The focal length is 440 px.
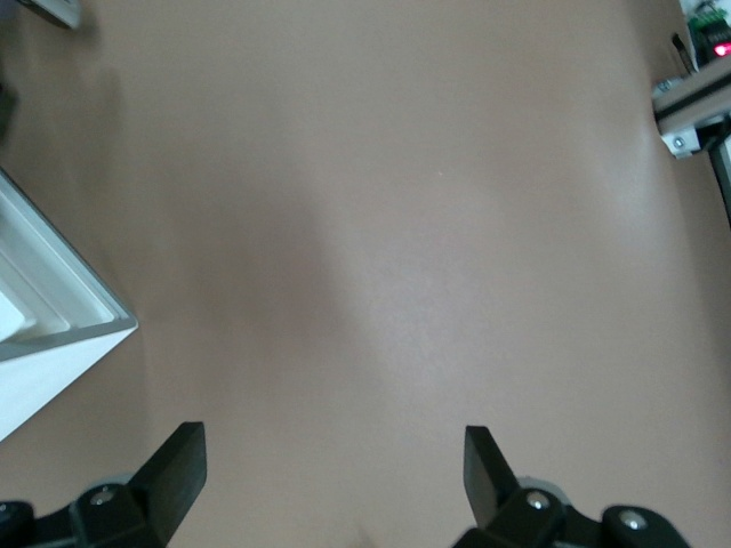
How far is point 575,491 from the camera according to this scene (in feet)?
1.470

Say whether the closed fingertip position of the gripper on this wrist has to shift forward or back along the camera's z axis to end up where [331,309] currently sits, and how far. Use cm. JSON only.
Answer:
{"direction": "forward", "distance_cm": 27.5}

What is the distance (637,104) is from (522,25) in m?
0.141

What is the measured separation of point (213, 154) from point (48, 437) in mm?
324

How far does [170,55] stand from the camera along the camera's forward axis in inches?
16.91

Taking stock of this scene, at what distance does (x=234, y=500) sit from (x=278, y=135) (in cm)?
36.6

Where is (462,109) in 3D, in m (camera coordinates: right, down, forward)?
(0.093, -0.166, 0.438)

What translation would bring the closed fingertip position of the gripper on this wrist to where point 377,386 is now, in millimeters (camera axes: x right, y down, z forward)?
(20, 51, 277)

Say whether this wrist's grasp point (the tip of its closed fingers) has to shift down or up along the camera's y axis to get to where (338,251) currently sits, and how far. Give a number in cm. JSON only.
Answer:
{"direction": "up", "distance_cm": 8.4}

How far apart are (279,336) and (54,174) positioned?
272mm

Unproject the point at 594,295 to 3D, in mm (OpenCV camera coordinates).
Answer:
(229, 20, 444)

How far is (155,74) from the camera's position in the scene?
430mm

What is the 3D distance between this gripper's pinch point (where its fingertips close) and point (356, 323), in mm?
276

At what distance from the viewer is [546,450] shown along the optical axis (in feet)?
1.465

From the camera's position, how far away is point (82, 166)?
429 mm

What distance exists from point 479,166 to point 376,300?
0.554 feet

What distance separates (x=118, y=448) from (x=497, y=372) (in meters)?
0.386

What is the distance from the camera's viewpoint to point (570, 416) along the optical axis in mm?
446

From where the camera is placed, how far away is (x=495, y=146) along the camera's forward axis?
17.30 inches

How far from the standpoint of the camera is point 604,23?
1.443ft

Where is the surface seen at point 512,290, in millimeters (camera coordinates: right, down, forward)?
(144, 15, 443)

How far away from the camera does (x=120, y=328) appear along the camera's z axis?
0.400 meters
